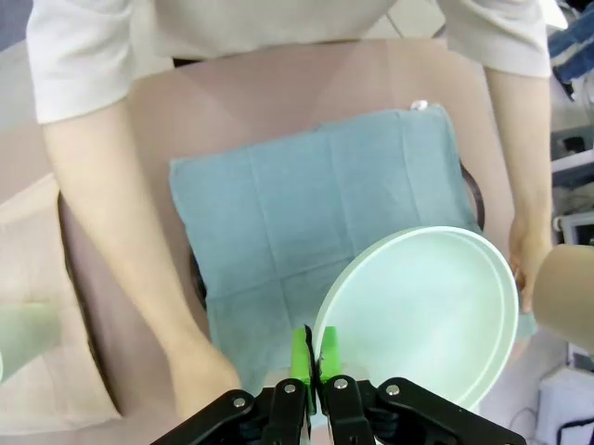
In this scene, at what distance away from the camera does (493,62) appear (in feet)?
0.896

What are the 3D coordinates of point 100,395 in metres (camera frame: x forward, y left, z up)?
(0.364, 0.255, -0.222)

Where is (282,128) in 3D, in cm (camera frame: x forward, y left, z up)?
(44.9, 1.1, 13.9)

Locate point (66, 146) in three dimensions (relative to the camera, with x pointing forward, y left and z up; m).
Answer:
(0.225, 0.182, 0.067)

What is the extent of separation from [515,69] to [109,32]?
14.76 inches

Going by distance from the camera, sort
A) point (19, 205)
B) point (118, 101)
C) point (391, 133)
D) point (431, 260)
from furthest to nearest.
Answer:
point (391, 133), point (19, 205), point (118, 101), point (431, 260)

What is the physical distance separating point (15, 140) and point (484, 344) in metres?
0.563

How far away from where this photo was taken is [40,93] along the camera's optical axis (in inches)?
8.03

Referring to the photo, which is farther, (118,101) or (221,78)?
(221,78)

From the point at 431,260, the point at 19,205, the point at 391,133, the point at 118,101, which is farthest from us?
the point at 391,133

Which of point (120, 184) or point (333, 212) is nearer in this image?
point (120, 184)

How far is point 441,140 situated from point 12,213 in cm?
65.2

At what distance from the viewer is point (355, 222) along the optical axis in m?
0.458

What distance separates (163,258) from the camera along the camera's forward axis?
0.932ft

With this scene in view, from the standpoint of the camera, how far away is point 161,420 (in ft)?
1.262

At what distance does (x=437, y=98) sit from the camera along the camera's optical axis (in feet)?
1.739

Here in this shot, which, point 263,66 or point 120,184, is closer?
point 120,184

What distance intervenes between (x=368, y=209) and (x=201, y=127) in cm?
25.4

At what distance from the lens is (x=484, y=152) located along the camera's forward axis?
55.2cm

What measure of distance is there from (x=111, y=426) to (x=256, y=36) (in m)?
0.569

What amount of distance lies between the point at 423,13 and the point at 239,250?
1567 millimetres

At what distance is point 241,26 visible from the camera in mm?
361

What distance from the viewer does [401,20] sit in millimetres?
1269
